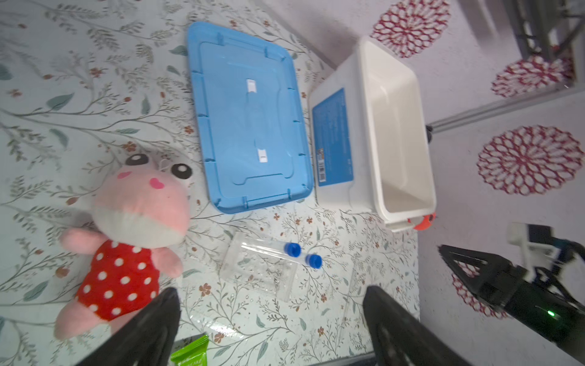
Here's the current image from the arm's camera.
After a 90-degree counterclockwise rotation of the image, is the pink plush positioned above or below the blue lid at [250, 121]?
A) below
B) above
A

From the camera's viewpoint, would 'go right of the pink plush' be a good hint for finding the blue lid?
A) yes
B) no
A

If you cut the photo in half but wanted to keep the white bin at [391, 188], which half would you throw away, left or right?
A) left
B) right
A

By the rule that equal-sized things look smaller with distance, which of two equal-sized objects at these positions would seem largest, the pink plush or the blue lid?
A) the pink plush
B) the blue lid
A

